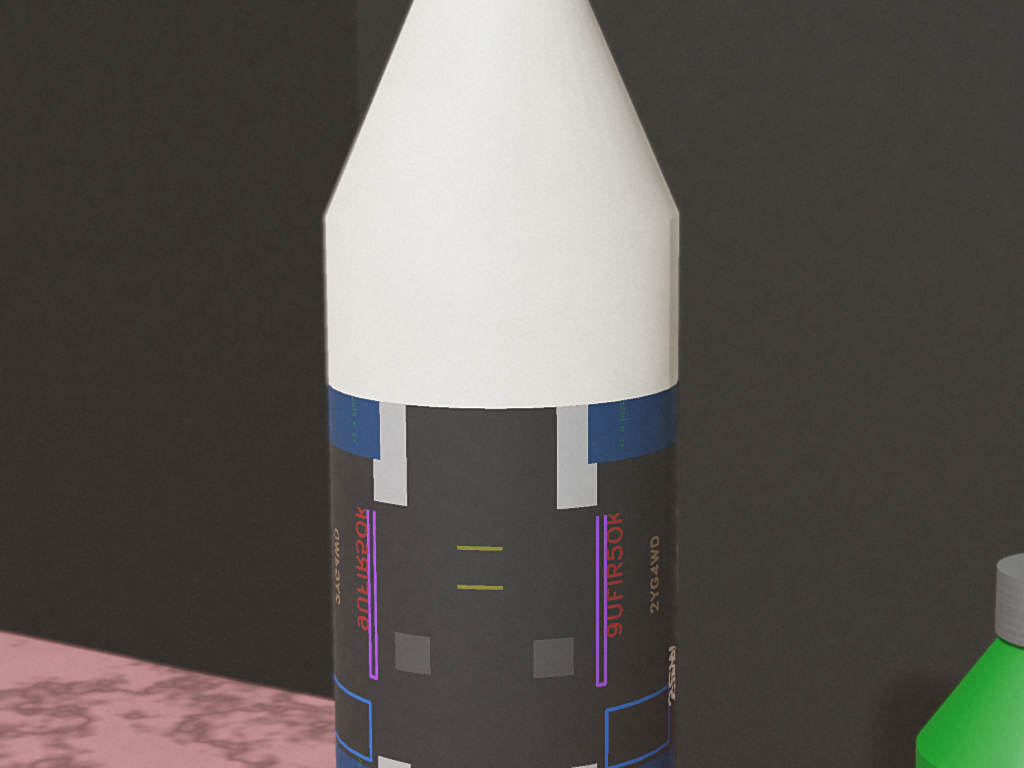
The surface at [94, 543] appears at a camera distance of 335.1cm.
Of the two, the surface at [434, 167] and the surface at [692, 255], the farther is the surface at [692, 255].
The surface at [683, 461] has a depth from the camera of 101.6cm.
